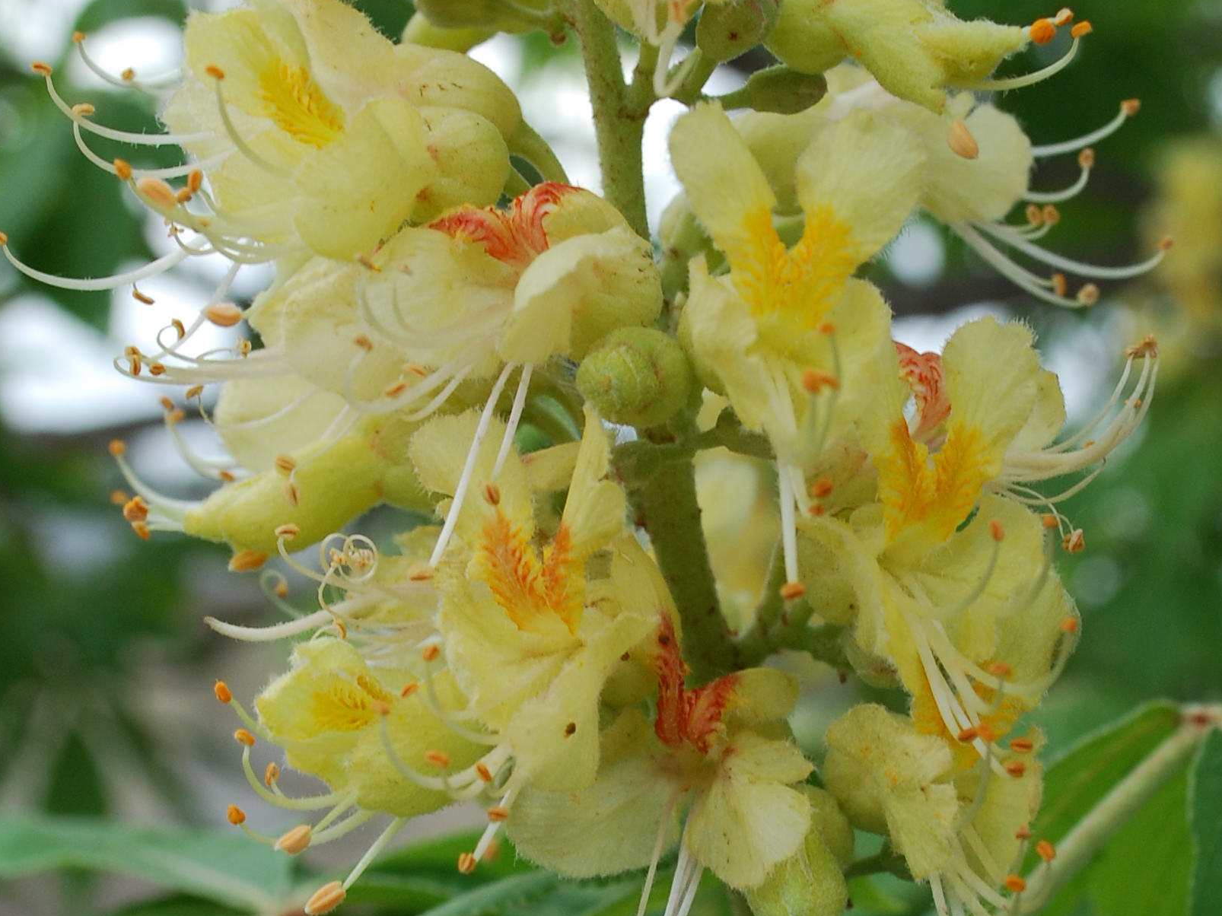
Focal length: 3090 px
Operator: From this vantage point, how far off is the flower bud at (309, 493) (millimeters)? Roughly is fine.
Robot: About 256 millimeters.
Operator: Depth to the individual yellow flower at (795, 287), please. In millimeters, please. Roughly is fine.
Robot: 237 millimeters, roughly.
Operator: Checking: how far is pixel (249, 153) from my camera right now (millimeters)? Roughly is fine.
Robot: Looks like 254 millimeters.
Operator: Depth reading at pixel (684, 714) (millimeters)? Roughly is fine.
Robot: Roughly 249 millimeters.
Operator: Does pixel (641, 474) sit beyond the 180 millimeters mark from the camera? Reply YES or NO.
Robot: YES
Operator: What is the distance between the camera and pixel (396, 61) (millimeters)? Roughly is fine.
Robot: I'd say 251 millimeters.
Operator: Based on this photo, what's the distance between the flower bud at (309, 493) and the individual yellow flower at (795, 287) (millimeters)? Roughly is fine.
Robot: Just about 46 millimeters.
